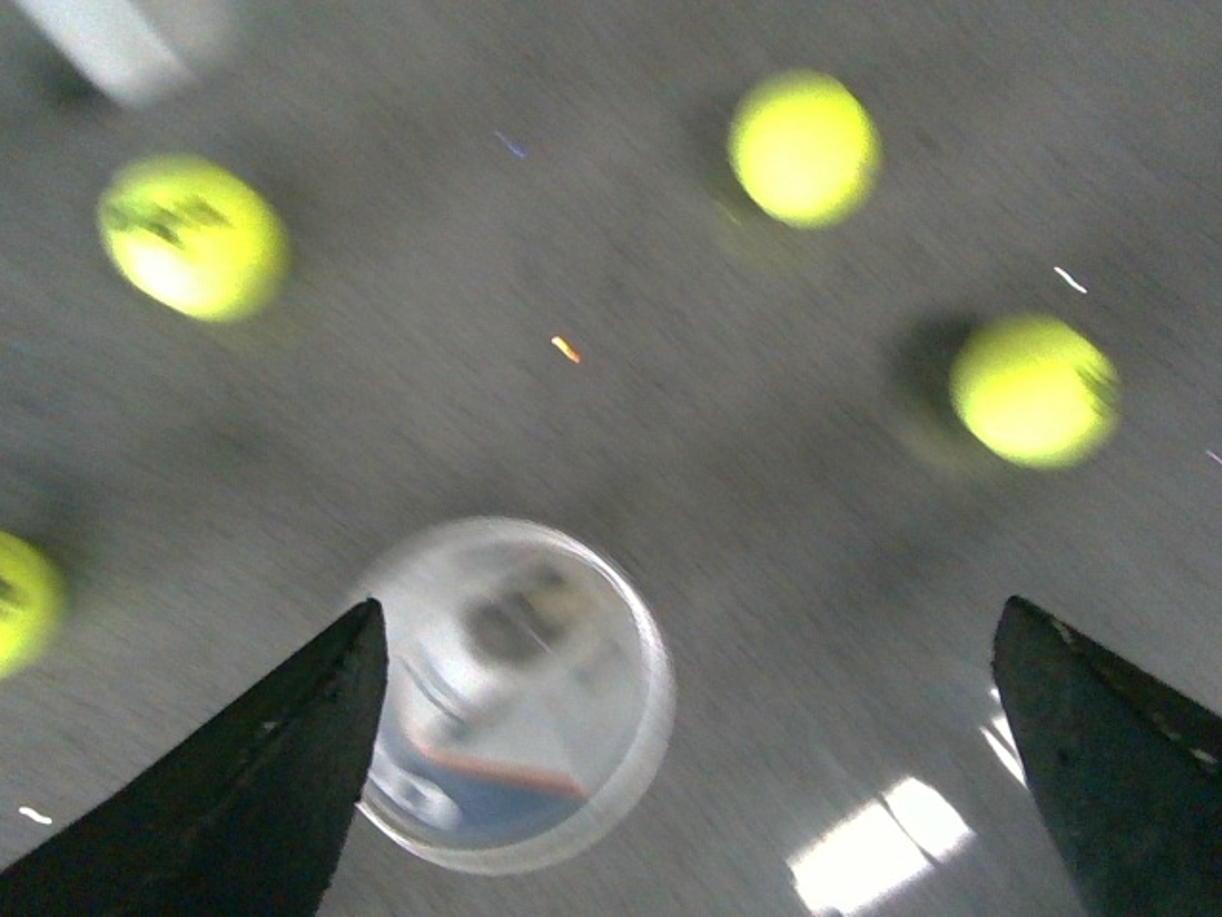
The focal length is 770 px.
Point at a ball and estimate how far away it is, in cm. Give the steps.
Pixel: (193, 237)
Endpoints: (152, 297), (233, 176)
Apparent span = sqrt((233 - 152)^2 + (297 - 176)^2) = 146 px
Real span: about 6.7 cm
Depth = focal length * real span / apparent span = 770 * 6.7 / 146 = 35.3 cm
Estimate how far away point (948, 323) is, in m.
0.42
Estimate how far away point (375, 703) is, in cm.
9.7
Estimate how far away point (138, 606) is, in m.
0.36
